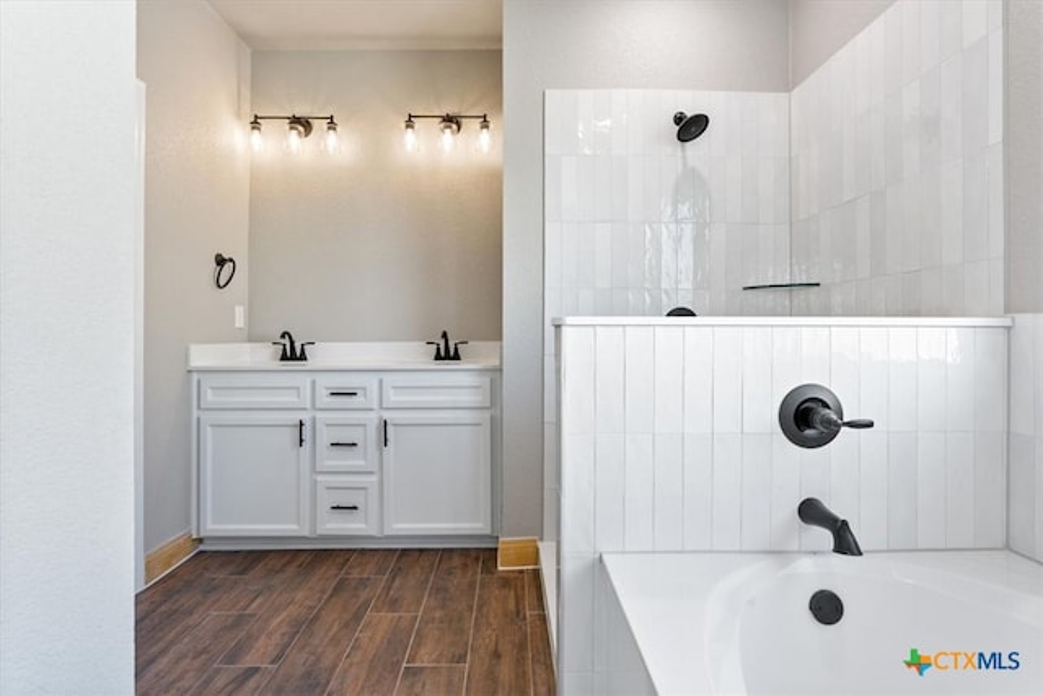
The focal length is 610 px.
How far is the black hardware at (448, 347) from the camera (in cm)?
335.2
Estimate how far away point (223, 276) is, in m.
3.086
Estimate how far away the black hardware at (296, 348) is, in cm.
337.5
